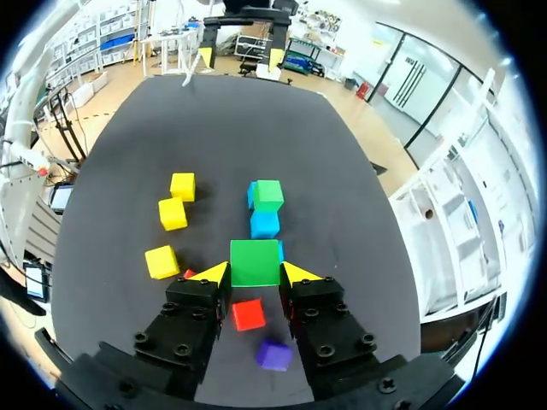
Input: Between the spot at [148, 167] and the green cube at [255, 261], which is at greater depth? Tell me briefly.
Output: The spot at [148, 167], by depth.
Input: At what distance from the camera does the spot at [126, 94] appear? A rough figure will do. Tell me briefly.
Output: Looks like 160 cm.
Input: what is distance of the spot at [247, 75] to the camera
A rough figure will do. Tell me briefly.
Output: It's roughly 219 cm from the lens.
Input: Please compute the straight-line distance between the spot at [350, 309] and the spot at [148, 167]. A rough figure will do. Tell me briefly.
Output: It comes to 39 cm.
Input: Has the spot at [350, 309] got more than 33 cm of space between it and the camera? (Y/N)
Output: N
